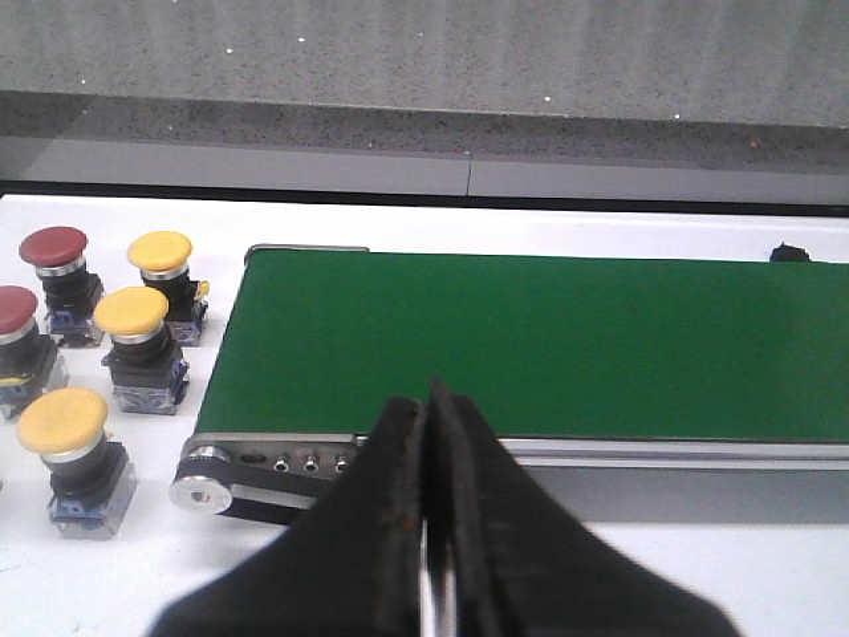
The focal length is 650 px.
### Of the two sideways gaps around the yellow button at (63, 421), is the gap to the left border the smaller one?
Yes

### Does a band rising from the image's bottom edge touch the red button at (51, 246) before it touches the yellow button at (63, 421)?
No

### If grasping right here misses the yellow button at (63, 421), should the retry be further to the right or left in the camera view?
Left

